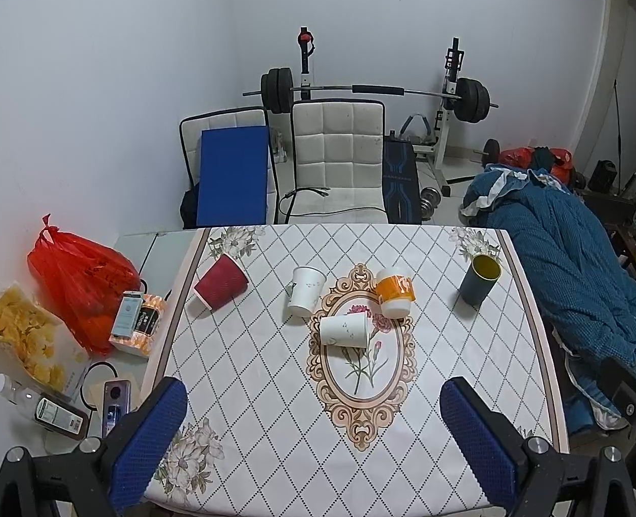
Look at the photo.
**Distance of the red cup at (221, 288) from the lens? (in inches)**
26 inches.

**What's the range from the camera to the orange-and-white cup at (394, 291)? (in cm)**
61 centimeters.

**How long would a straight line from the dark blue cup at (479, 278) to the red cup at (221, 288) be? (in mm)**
549 millimeters.

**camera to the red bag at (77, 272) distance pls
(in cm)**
54 centimeters.

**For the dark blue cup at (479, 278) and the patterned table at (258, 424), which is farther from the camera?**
The dark blue cup.

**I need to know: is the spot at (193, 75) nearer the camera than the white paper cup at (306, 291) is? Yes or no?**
No.

